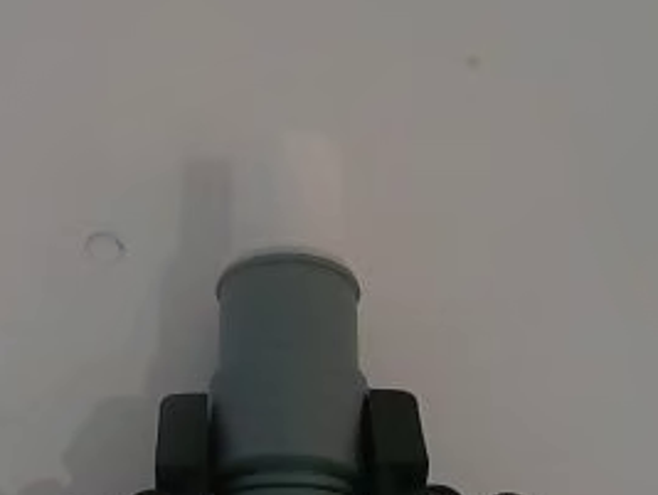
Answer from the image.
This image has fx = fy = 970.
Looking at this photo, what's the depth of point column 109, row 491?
About 169 mm.

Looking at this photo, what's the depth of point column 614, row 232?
About 208 mm.

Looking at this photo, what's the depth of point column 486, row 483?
About 179 mm.

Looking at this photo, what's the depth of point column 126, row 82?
About 210 mm.

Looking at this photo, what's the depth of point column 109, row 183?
About 197 mm.

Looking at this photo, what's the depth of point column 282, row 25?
About 222 mm.

